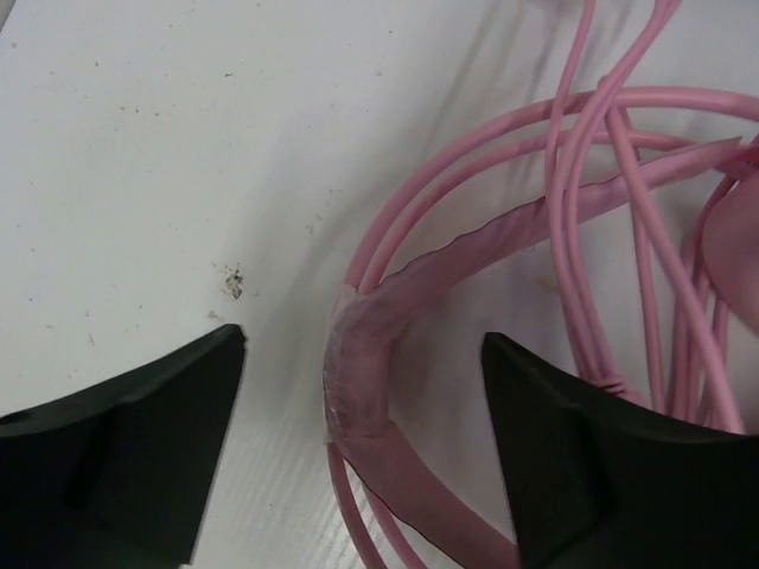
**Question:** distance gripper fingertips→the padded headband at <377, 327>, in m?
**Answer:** It measures 0.008 m.

